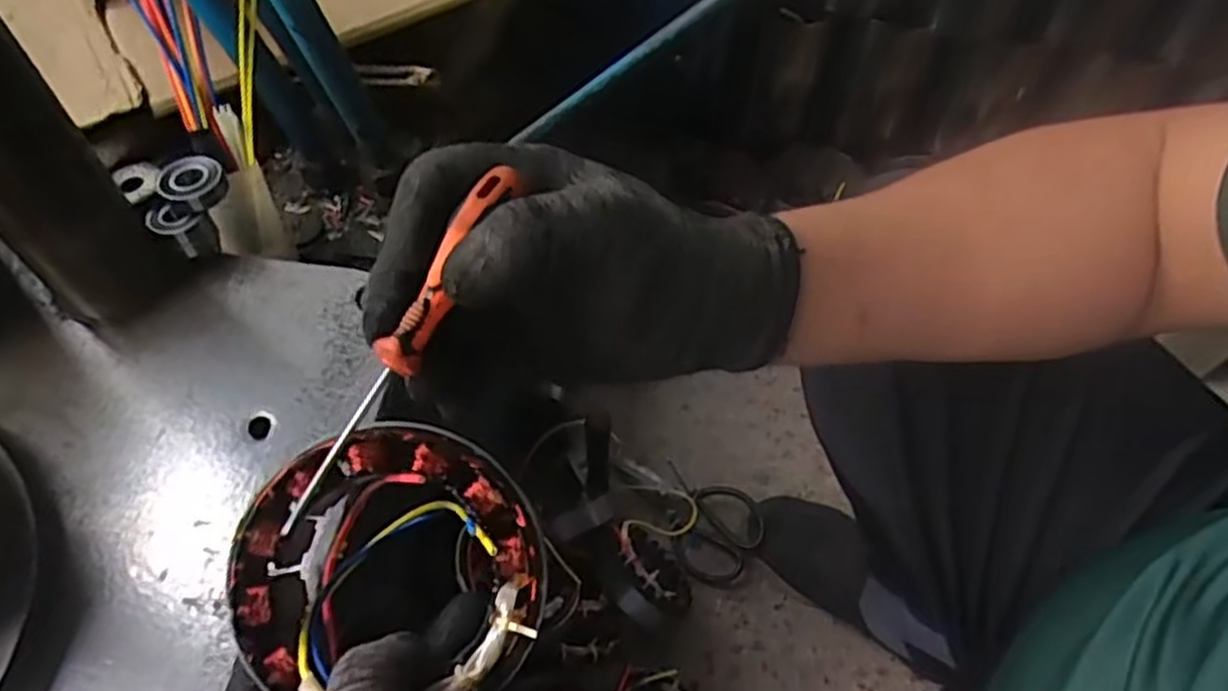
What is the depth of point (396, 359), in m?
0.27
